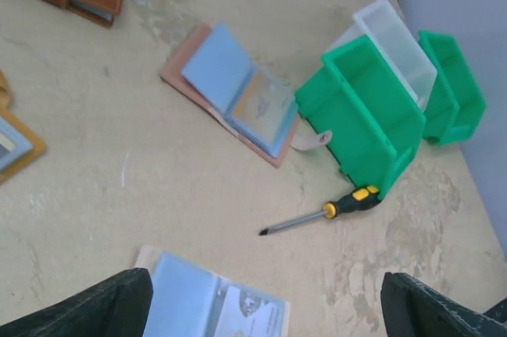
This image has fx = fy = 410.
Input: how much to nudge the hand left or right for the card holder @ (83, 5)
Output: Left 17.6 cm.
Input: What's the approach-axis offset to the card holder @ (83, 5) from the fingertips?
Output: 30.5 cm.
